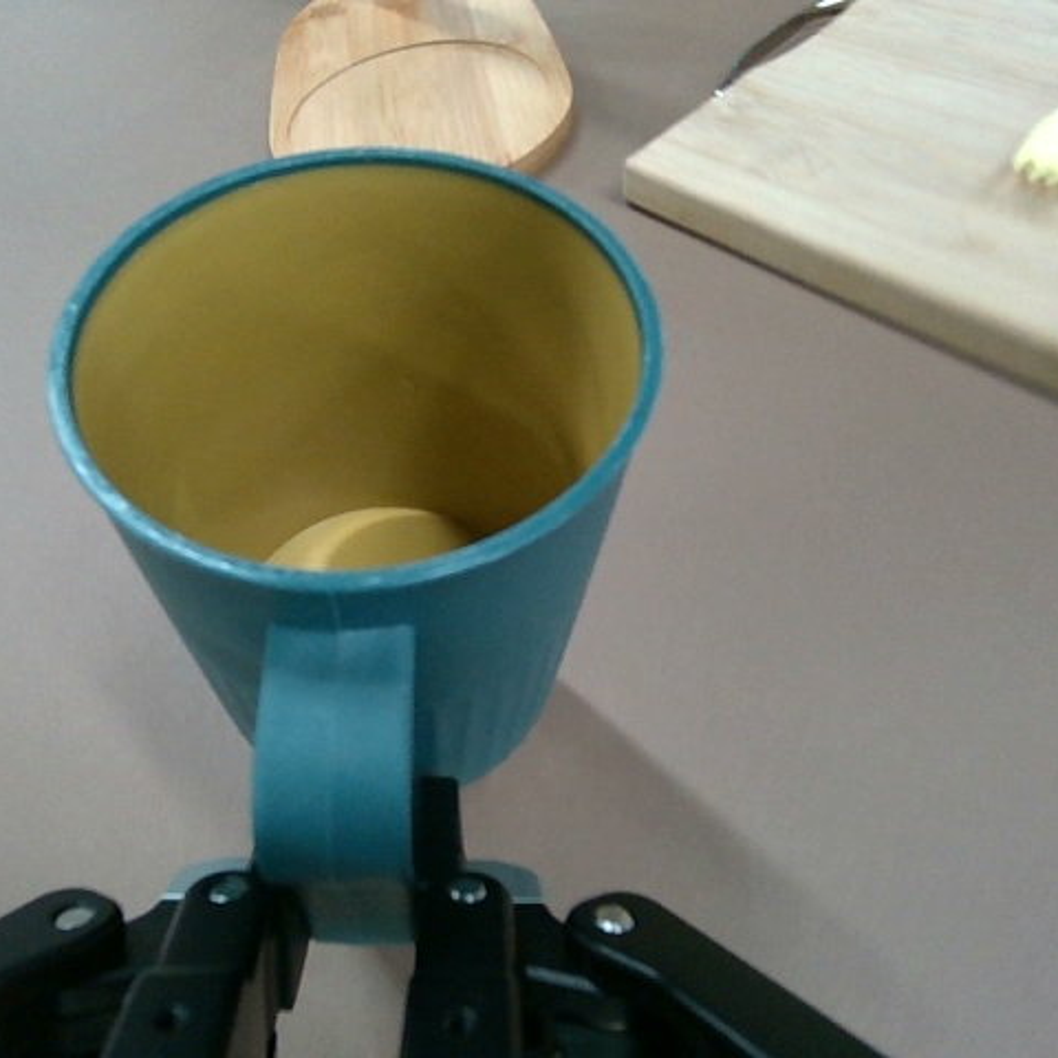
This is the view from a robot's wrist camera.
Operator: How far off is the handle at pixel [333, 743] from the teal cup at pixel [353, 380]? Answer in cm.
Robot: roughly 8.8 cm
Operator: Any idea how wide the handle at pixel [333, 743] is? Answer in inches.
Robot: roughly 0.7 in
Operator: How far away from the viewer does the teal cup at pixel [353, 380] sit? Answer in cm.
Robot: roughly 16.8 cm
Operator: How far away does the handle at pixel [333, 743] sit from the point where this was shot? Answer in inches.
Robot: roughly 3.9 in
